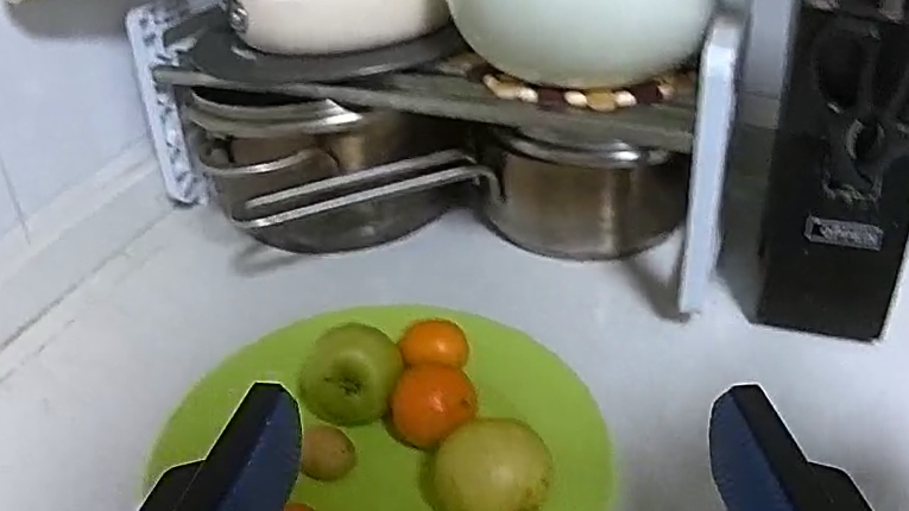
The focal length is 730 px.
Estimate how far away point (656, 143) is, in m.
0.35
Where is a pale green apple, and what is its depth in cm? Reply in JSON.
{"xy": [493, 473], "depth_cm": 27.7}
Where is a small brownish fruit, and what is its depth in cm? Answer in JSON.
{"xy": [327, 453], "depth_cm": 31.3}
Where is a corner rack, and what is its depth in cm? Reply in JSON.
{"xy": [443, 102], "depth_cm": 39.0}
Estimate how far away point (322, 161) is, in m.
0.44
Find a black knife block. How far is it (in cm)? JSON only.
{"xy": [859, 138], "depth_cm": 33.5}
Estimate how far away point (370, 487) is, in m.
0.32
